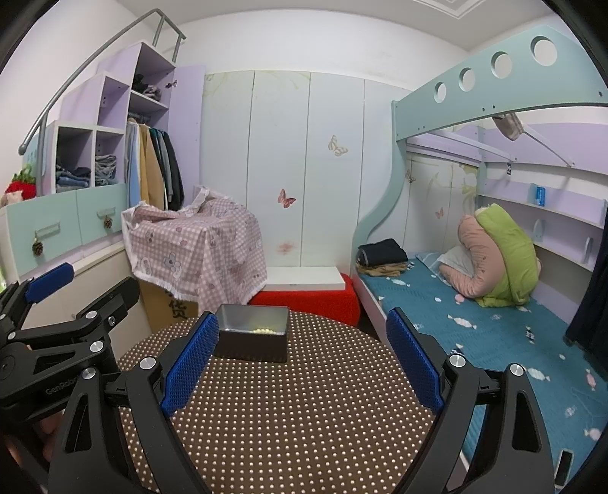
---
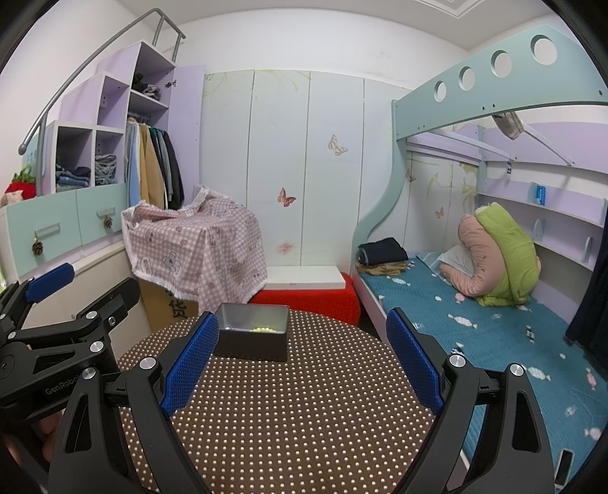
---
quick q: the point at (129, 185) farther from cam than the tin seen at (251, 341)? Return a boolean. True
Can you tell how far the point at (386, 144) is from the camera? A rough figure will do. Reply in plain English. Looking through the camera, the point at (386, 144) is about 151 cm away.
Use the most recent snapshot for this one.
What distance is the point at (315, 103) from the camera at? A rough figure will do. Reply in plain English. The point at (315, 103) sits 141 cm from the camera.
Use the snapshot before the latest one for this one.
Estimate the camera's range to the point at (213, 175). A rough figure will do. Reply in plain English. The point at (213, 175) sits 153 cm from the camera.
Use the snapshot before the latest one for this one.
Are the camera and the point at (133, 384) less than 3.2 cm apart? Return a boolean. False
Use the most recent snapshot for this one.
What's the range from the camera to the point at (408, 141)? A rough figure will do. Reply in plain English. In camera coordinates, the point at (408, 141) has a depth of 146 cm.
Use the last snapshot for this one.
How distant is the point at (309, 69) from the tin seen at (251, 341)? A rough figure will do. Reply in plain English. The tin seen at (251, 341) and the point at (309, 69) sit about 177 cm from each other.
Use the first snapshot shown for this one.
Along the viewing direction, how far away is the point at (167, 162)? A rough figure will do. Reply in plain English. By my estimate, the point at (167, 162) is 123 cm from the camera.
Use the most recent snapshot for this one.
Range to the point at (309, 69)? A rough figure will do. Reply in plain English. The point at (309, 69) sits 133 cm from the camera.
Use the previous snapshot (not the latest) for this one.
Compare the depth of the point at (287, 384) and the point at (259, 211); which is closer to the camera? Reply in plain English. Comparing how far the point at (287, 384) and the point at (259, 211) are from the camera, the nearer is the point at (287, 384).
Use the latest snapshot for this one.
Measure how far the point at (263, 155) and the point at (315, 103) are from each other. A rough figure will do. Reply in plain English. Going straight from the point at (263, 155) to the point at (315, 103) covers 53 cm.
